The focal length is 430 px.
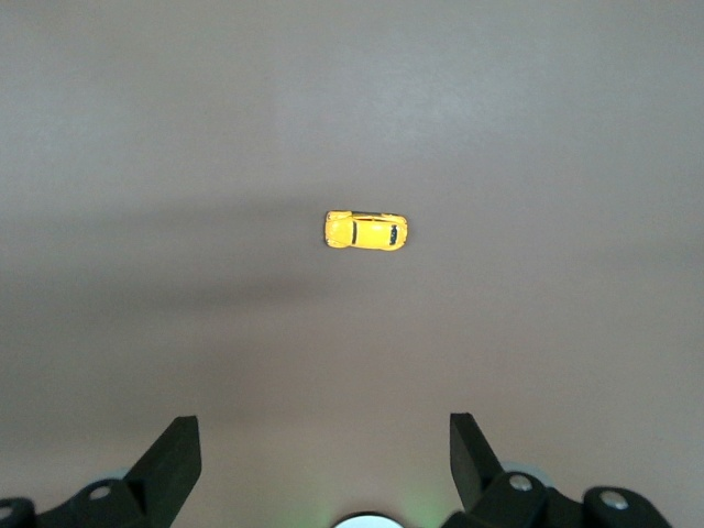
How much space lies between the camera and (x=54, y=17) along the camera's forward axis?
499 millimetres

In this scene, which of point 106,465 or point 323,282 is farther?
point 106,465

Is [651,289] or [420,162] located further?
[651,289]

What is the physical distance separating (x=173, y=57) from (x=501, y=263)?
0.50 metres

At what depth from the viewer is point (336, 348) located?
2.026ft

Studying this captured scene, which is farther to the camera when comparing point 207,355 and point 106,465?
point 106,465

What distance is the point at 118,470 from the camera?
2.191ft

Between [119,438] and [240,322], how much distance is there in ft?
0.91

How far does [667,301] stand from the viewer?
60.6cm

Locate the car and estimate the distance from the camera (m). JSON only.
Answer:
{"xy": [365, 231], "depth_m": 0.541}

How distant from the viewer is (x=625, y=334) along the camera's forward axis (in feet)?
2.03

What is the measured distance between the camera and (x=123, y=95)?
52.3cm

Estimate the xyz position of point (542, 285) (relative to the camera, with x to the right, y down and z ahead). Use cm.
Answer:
(26.5, 2.8, 59.7)

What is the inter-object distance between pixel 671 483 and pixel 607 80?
0.64 meters

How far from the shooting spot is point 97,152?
1.772 ft

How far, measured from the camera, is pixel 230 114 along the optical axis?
0.53 metres

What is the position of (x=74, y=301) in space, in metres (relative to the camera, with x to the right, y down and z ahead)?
(-0.394, 0.051, 0.593)

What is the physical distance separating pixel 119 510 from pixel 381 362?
0.54 meters
